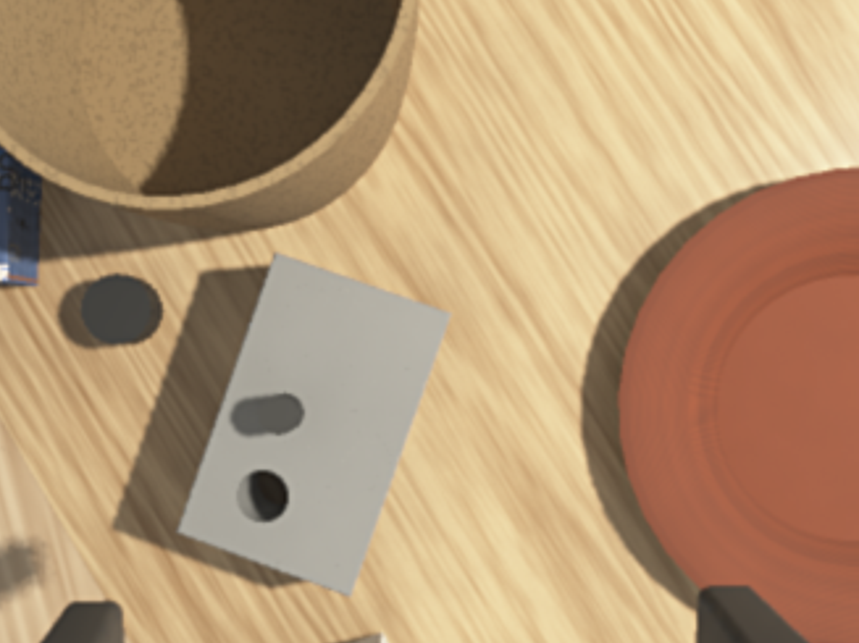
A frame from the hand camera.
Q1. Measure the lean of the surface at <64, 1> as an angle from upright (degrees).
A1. approximately 5 deg

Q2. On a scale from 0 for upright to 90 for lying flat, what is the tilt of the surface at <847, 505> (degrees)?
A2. approximately 90 deg

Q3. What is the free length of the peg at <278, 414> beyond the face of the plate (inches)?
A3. approximately 0.5 inches

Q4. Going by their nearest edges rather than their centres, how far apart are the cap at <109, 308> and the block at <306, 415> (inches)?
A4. approximately 1.4 inches

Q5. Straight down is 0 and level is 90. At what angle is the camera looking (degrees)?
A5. approximately 2 deg

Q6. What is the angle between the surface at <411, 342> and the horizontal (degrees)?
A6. approximately 0 deg

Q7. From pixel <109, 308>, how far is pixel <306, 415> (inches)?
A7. approximately 3.0 inches

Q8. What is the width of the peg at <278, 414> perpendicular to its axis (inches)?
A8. approximately 0.4 inches

